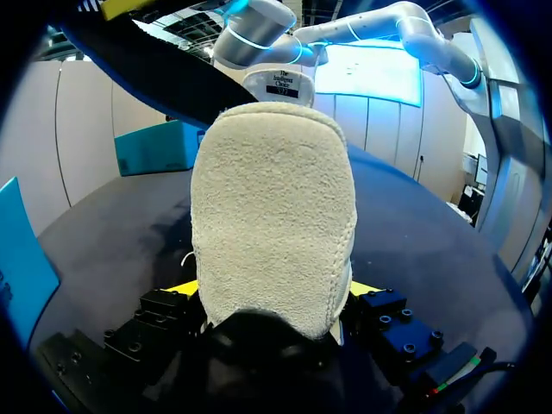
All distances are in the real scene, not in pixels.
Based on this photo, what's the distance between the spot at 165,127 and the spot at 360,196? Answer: about 0.487 m
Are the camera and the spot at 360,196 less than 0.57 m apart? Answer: yes
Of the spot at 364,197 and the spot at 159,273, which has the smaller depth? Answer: the spot at 159,273
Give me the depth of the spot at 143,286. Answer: about 0.122 m
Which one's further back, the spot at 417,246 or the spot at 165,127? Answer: the spot at 165,127
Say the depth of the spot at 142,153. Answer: about 0.418 m
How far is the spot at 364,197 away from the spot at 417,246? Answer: about 0.141 m
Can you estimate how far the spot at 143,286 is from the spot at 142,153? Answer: about 0.469 m
